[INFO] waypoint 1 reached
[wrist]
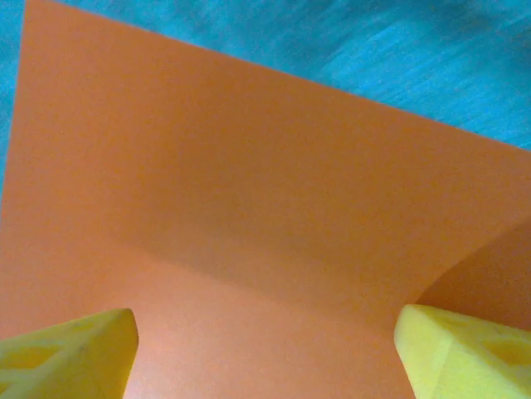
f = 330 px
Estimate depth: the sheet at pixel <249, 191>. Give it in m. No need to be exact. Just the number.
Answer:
0.10
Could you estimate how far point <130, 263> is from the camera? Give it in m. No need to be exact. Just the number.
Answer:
0.12
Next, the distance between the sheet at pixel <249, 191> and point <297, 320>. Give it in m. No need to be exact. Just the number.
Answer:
0.04
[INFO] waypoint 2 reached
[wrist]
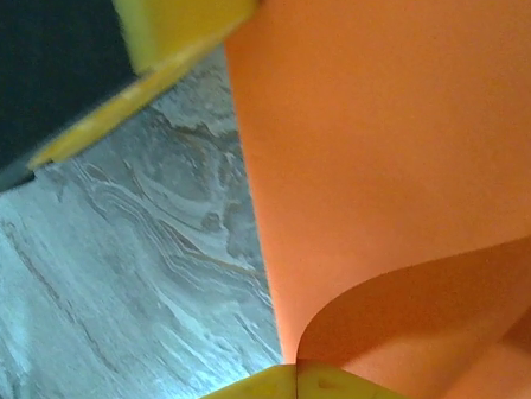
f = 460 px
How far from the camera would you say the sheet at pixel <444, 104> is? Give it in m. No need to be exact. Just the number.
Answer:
0.09
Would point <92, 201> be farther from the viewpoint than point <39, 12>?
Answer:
Yes.
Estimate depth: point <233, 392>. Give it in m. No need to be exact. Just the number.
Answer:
0.08
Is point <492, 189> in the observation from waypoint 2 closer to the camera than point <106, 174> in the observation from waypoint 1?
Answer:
Yes.
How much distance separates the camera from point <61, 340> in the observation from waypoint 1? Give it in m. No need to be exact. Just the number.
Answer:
0.07
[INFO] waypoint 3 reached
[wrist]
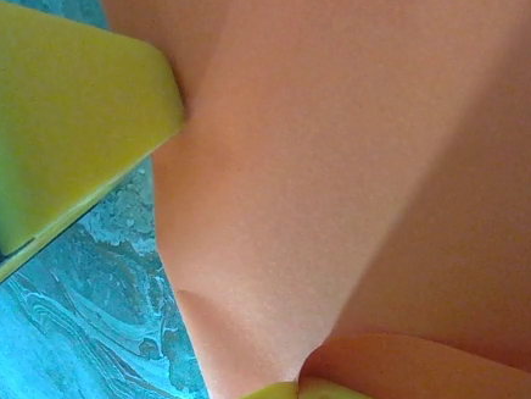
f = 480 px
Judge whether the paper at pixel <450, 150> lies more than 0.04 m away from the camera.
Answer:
Yes.
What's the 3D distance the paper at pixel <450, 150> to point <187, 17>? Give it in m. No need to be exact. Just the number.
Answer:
0.05
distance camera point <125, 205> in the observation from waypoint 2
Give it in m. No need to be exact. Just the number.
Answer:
0.18
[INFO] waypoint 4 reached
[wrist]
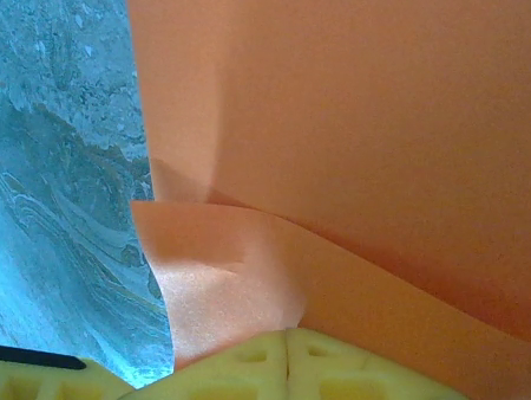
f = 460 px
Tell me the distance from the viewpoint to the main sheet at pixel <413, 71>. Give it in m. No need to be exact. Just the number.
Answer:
0.06
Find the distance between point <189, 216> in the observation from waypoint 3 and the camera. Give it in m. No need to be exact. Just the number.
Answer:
0.10
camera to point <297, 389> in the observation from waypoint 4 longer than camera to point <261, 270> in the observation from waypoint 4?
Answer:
No.
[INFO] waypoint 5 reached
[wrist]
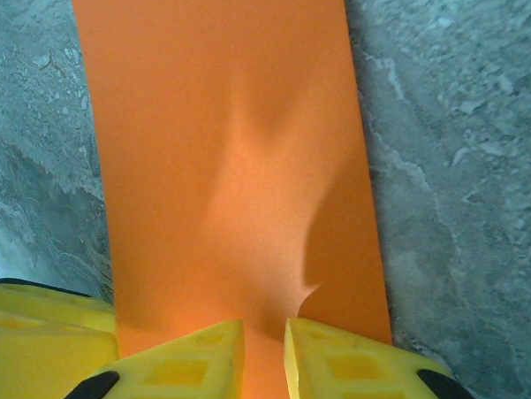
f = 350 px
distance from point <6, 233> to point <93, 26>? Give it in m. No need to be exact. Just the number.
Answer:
0.16
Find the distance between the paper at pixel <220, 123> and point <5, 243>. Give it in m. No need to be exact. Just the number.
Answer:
0.20
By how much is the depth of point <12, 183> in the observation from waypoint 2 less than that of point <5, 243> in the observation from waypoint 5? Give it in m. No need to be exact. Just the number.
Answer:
0.12
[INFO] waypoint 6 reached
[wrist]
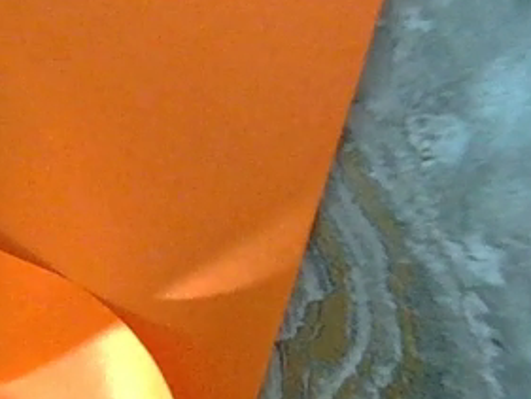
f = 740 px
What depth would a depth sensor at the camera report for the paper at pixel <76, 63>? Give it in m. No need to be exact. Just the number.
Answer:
0.10
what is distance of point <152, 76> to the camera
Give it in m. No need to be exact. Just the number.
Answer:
0.10
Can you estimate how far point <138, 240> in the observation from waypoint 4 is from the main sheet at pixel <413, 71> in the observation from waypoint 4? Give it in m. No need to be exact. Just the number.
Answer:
0.08
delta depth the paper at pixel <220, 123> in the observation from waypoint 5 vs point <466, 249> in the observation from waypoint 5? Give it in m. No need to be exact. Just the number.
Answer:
0.03
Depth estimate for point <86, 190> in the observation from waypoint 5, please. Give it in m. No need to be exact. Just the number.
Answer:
0.14
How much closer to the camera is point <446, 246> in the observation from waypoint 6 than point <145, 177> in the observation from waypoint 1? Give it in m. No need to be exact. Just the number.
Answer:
0.02
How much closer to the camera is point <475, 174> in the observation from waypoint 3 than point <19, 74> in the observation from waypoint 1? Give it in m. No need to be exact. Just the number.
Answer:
0.06
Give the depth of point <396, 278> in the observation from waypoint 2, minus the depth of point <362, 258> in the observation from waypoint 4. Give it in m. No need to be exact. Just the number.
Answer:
0.03
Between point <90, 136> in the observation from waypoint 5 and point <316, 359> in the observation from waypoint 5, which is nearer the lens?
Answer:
point <316, 359> in the observation from waypoint 5
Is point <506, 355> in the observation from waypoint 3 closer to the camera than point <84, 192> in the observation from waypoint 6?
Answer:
Yes.
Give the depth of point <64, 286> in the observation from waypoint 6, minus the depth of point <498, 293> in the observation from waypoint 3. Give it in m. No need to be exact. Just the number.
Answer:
0.04
